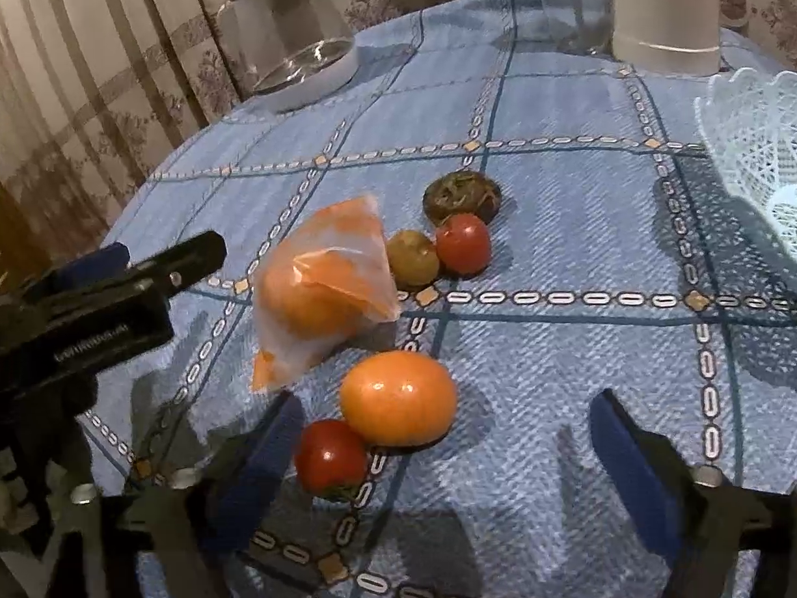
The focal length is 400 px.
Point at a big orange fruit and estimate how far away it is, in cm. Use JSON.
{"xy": [398, 399], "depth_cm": 12.8}
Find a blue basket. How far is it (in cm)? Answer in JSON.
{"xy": [766, 121], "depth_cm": 17.9}
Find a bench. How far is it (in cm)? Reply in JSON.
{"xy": [546, 512], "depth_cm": 11.6}
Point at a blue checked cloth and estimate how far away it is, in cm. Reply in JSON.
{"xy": [546, 447], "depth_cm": 13.3}
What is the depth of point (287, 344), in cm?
16.7
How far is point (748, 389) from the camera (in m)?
0.120
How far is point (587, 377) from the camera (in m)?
0.147
